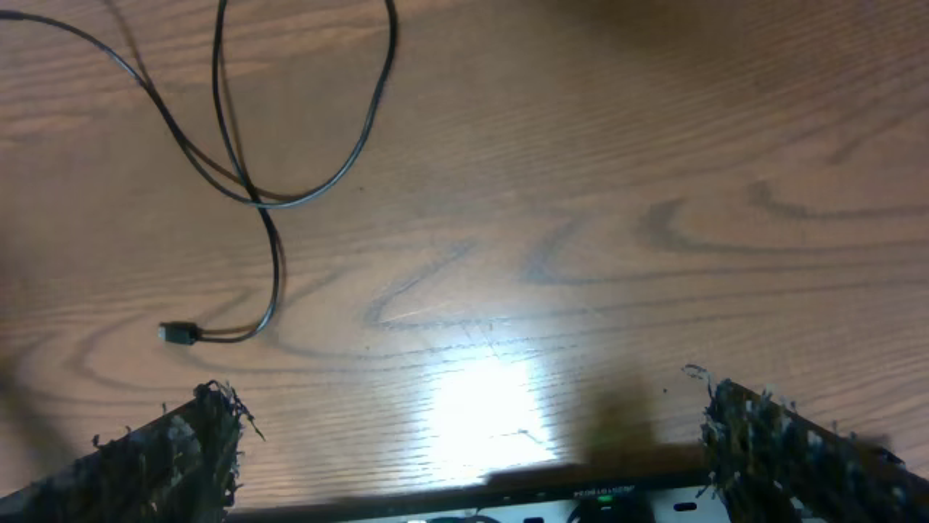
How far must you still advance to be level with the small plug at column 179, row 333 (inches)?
11.1 in.
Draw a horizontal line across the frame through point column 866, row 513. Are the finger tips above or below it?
Above.
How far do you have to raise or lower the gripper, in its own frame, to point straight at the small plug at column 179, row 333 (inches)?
6.4 in down.
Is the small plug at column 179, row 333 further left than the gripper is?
Yep.
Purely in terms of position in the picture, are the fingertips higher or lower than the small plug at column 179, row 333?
Lower.
